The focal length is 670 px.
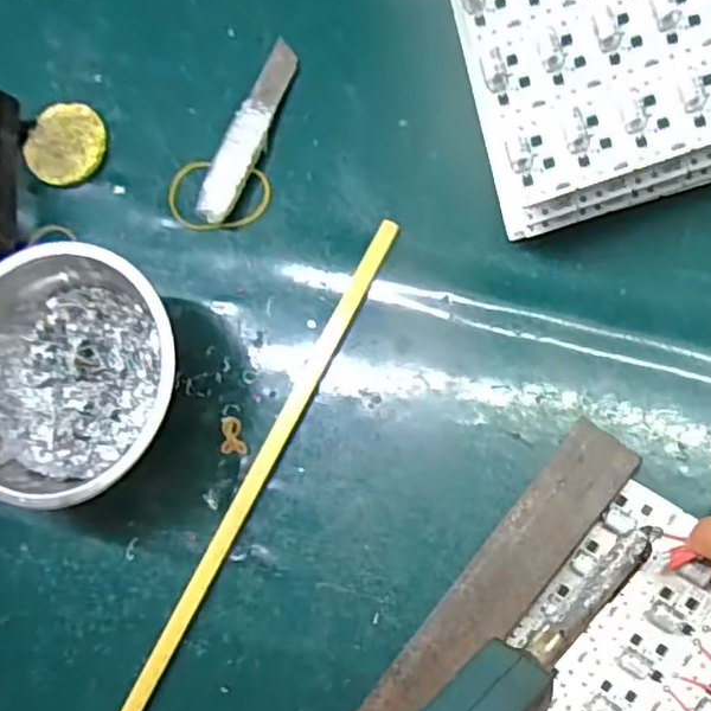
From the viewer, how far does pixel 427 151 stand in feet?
1.25

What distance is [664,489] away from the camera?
288mm

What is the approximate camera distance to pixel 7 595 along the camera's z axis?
0.40 m

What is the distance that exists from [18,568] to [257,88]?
29.1 centimetres

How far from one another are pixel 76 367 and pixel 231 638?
0.554 ft

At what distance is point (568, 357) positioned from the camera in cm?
32.0

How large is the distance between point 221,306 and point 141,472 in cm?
9.7

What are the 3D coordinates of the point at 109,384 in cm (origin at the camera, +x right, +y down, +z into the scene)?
(-12.4, 2.2, 40.1)

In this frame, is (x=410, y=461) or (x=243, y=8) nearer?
(x=410, y=461)

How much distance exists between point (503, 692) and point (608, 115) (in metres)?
0.25

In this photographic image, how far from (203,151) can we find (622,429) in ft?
0.92

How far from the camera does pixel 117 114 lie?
461 millimetres

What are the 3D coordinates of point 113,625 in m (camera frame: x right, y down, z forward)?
(-0.124, 0.145, 0.368)

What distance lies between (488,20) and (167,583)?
314mm

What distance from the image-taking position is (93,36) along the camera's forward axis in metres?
0.48

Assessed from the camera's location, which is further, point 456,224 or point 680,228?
point 456,224

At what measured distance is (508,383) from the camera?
0.33m

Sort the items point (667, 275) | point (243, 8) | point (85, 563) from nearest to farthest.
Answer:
point (667, 275) < point (85, 563) < point (243, 8)

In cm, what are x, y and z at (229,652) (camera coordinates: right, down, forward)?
(-6.3, 15.2, 33.9)

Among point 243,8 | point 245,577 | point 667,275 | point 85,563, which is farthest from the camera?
point 243,8

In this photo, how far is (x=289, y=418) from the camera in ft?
1.20

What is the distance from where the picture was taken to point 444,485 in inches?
12.68

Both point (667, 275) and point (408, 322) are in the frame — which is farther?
point (408, 322)
